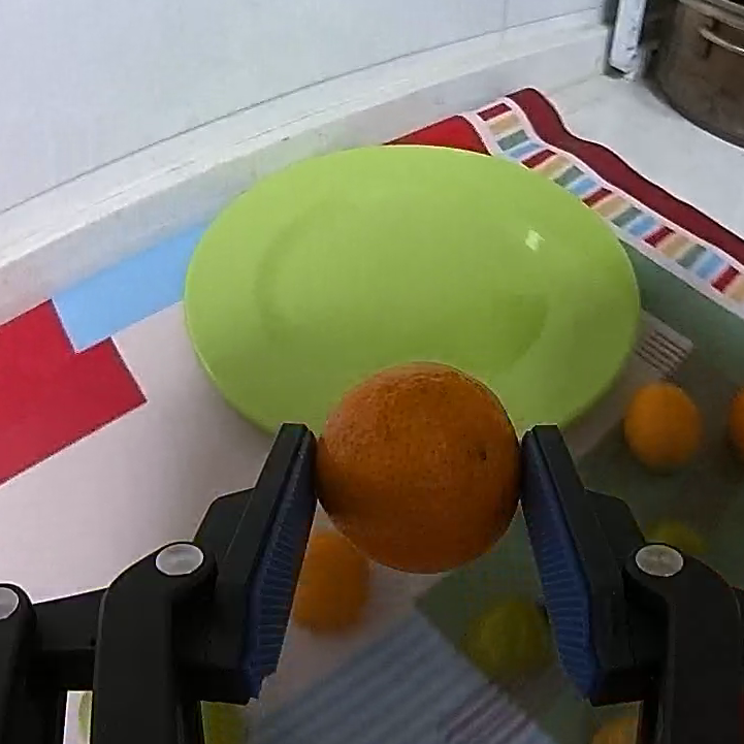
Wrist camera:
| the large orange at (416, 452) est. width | 3.5 centimeters |
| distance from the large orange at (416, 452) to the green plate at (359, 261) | 23.3 centimeters |
